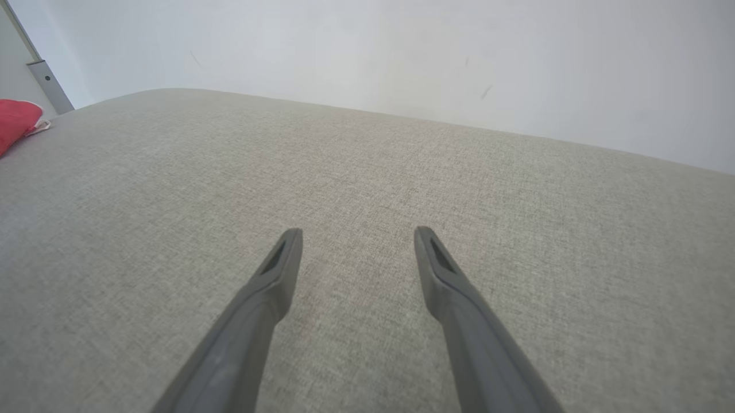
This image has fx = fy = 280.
Q1. What depth does the camera see point x=430, y=263 at?
A1. 9.2 cm, roughly.

Q2. What depth does the camera see point x=619, y=120 at?
A2. 33.7 cm, roughly.

Q3. What depth does the camera see point x=201, y=195 at?
A3. 17.1 cm, roughly.

Q4. What depth does the camera see point x=414, y=77 at?
A4. 41.5 cm, roughly.

Q5. What depth does the camera see point x=375, y=20 at?
A5. 39.3 cm, roughly.

Q6. What depth does the camera see point x=575, y=185 at?
A6. 17.1 cm, roughly.

Q7. the depth at point x=573, y=110?
A7. The depth is 35.3 cm.

Q8. Point x=201, y=195 and point x=414, y=77: distance?
A8. It's about 36.2 cm.

